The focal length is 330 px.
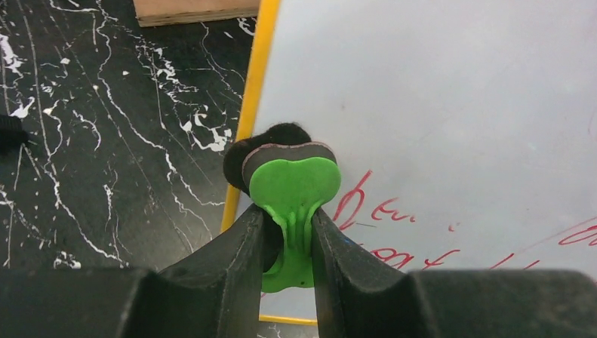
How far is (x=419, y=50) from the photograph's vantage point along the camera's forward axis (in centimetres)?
11.0

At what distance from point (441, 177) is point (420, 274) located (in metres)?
0.117

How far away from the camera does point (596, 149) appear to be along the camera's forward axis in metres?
0.137

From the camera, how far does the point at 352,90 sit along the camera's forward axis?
11.7 centimetres

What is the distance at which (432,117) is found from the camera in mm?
124

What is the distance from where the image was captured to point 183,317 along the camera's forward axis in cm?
4.8

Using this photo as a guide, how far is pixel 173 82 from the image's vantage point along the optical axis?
0.286 meters

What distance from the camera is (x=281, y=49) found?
10.8 centimetres

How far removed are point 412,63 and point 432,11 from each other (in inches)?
0.65

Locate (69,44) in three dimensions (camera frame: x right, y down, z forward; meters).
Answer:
(-0.199, -0.108, 0.277)

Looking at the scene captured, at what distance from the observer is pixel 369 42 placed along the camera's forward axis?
10.9cm

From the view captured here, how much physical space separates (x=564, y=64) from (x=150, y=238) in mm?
249

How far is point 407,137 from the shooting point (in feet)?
0.423

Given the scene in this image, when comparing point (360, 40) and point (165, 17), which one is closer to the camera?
point (360, 40)

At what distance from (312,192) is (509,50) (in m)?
0.083

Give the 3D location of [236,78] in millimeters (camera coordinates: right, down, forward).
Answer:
(-57, -83, 302)

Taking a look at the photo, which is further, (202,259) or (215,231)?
(215,231)

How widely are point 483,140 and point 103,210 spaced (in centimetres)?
24.4

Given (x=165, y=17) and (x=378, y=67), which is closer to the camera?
(x=378, y=67)

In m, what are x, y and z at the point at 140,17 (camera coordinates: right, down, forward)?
(-0.143, -0.136, 0.291)

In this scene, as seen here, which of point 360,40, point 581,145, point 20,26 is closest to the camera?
point 360,40

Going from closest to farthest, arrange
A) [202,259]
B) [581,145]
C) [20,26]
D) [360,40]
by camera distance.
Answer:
[202,259]
[360,40]
[581,145]
[20,26]

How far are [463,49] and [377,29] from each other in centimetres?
3.0
